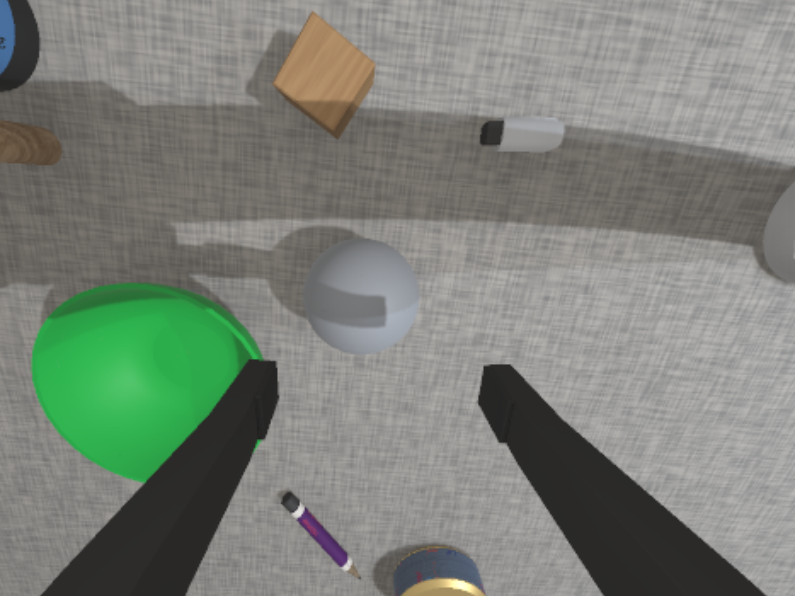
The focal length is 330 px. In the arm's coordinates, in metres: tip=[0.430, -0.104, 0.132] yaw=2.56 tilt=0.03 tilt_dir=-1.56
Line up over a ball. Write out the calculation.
Ball: at (361, 297)
Going straight down, the gripper lands at: (373, 319)
Error right in the image ≈ -0.006 m
Error up in the image ≈ 0.011 m
Image right, in the arm's axes = (cos(yaw), sin(yaw)) = (cos(2.56), sin(2.56)) = (-0.836, 0.549)
Image up, in the arm's axes = (-sin(yaw), cos(yaw)) = (-0.549, -0.836)
Move = error right × image right + error up × image up = -0.006 × (-0.836, 0.549) + 0.011 × (-0.549, -0.836) = (-0.001, -0.012) m
New position = tip + move = (0.430, -0.104) + (-0.001, -0.012) = (0.429, -0.116) m
Length of the move = √((-0.001)² + (-0.012)²) = 0.012 m
Lined up already (within 0.02 m)? 0.012 < 0.02, so yes
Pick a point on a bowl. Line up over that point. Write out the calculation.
Bowl: at (135, 370)
Going straight down, the gripper lands at: (373, 319)
Error right in the image ≈ -0.178 m
Error up in the image ≈ -0.074 m
Image right, in the arm's axes = (cos(yaw), sin(yaw)) = (cos(2.56), sin(2.56)) = (-0.836, 0.549)
Image up, in the arm's axes = (-sin(yaw), cos(yaw)) = (-0.549, -0.836)
Move = error right × image right + error up × image up = -0.178 × (-0.836, 0.549) + (-0.074) × (-0.549, -0.836) = (0.189, -0.036) m
New position = tip + move = (0.430, -0.104) + (0.189, -0.036) = (0.619, -0.140) m
Length of the move = √(0.189² + (-0.036)²) = 0.192 m
Lined up already (within 0.02 m)? 0.192 ≥ 0.02, so no
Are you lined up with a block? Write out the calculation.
Block: at (326, 75)
Going straight down, the gripper lands at: (373, 319)
Error right in the image ≈ -0.028 m
Error up in the image ≈ 0.118 m
Image right, in the arm's axes = (cos(yaw), sin(yaw)) = (cos(2.56), sin(2.56)) = (-0.836, 0.549)
Image up, in the arm's axes = (-sin(yaw), cos(yaw)) = (-0.549, -0.836)
Move = error right × image right + error up × image up = -0.028 × (-0.836, 0.549) + 0.118 × (-0.549, -0.836) = (-0.041, -0.114) m
New position = tip + move = (0.430, -0.104) + (-0.041, -0.114) = (0.389, -0.218) m
Length of the move = √((-0.041)² + (-0.114)²) = 0.121 m
Lined up (within 0.02 m)? 0.121 ≥ 0.02, so no
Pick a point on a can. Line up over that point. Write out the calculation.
Can: at (438, 584)
Going straight down, the gripper lands at: (373, 319)
Error right in the image ≈ 0.068 m
Error up in the image ≈ -0.264 m
Image right, in the arm's axes = (cos(yaw), sin(yaw)) = (cos(2.56), sin(2.56)) = (-0.836, 0.549)
Image up, in the arm's axes = (-sin(yaw), cos(yaw)) = (-0.549, -0.836)
Move = error right × image right + error up × image up = 0.068 × (-0.836, 0.549) + (-0.264) × (-0.549, -0.836) = (0.088, 0.258) m
New position = tip + move = (0.430, -0.104) + (0.088, 0.258) = (0.518, 0.154) m
Length of the move = √(0.088² + 0.258²) = 0.273 m
Lined up already (within 0.02 m)? 0.273 ≥ 0.02, so no
